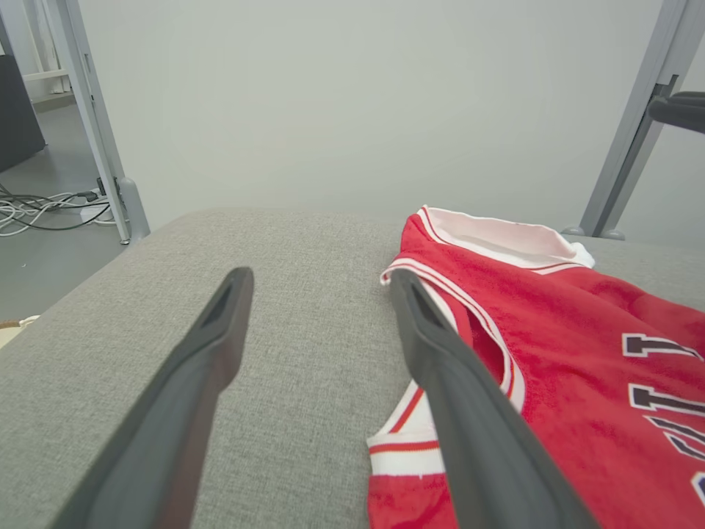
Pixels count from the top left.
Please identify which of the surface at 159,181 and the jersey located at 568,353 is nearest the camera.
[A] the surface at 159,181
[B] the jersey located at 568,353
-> B
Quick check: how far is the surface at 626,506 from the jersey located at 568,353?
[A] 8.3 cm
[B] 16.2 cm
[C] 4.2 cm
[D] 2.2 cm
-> A
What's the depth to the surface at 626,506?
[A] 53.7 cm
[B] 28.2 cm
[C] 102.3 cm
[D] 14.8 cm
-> D
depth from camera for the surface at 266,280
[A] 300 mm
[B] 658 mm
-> A
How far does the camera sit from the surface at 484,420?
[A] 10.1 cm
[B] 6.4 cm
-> B
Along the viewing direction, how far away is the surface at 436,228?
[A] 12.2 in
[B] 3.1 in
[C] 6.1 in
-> A
